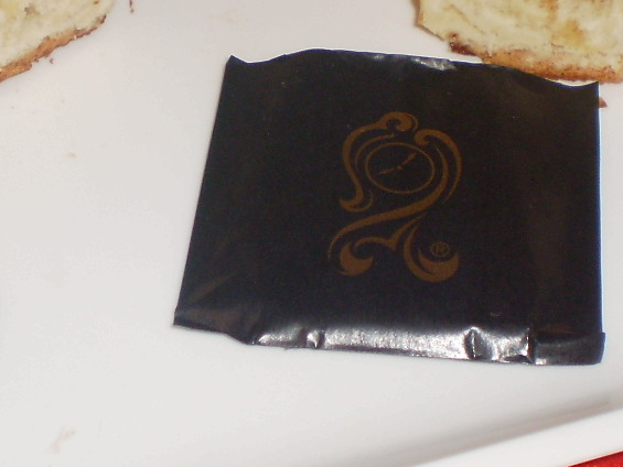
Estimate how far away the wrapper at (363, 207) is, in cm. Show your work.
Edges: (197, 207), (599, 207)
Real span ≈ 5.6 cm
Span in pixels = 599 − 197 = 402 px
Focal length ≈ 1830 px
Depth = focal length × real span ÷ span in pixels = 1830 × 5.6 ÷ 402 = 25.5 cm
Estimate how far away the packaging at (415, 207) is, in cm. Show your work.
Edges: (195, 207), (598, 207)
Real span ≈ 5.6 cm
Span in pixels = 598 − 195 = 403 px
Depth = focal length × real span ÷ span in pixels = 1830 × 5.6 ÷ 403 = 25.4 cm
